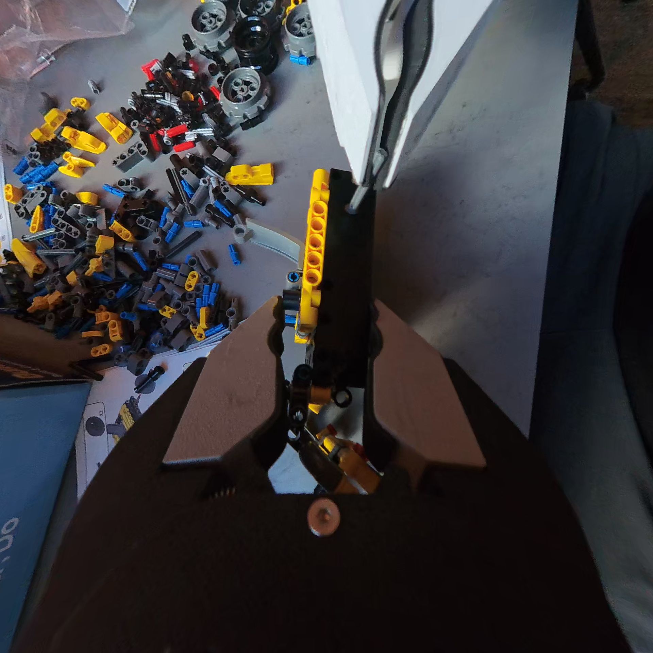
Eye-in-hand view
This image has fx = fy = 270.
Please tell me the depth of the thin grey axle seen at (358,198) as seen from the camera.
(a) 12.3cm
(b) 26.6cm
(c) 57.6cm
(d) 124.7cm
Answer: a
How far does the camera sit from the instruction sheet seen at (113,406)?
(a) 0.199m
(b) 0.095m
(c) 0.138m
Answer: a
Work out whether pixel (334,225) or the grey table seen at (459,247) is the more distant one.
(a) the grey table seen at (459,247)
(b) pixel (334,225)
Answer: a
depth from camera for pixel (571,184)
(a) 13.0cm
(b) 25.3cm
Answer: b
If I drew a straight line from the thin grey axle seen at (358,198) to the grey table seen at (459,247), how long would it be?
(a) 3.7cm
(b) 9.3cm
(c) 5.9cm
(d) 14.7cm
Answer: b
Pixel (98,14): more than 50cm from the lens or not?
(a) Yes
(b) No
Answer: b
